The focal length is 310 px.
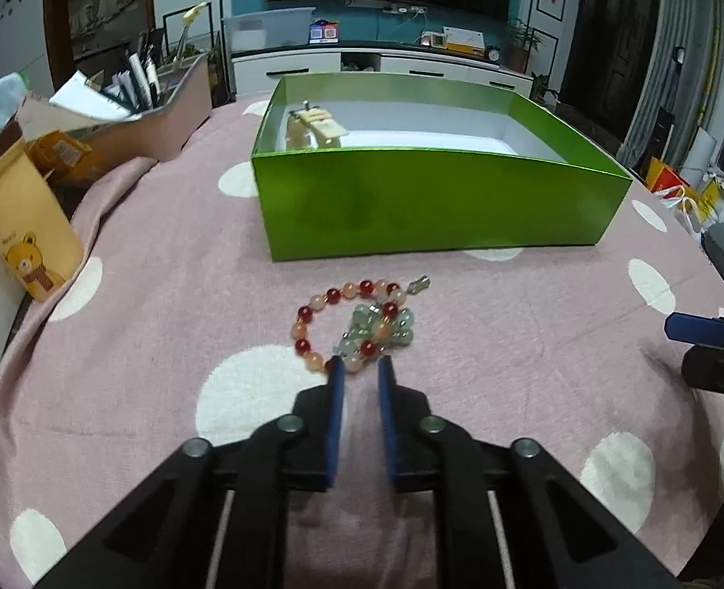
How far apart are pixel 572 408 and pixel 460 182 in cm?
14.0

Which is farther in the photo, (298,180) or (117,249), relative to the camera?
(117,249)

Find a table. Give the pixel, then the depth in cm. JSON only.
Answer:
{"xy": [535, 318], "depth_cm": 16.9}

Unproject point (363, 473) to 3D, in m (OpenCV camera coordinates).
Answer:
(0.001, 0.076, 0.115)

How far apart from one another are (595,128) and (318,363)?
116.89 inches

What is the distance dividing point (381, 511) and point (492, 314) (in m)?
0.122

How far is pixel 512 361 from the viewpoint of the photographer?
15.1 cm

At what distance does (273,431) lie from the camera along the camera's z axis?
0.075 metres

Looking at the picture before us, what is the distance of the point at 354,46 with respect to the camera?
132.2 cm

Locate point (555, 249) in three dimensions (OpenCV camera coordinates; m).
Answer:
(0.155, -0.035, 0.212)

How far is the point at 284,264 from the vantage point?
185 millimetres

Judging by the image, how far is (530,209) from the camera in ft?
0.582

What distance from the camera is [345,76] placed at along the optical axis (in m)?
0.261

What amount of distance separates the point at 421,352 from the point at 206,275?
0.136m

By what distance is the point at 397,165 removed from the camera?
0.144m

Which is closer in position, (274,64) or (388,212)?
(388,212)

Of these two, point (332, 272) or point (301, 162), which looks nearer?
point (301, 162)

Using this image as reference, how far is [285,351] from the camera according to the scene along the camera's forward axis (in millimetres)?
149
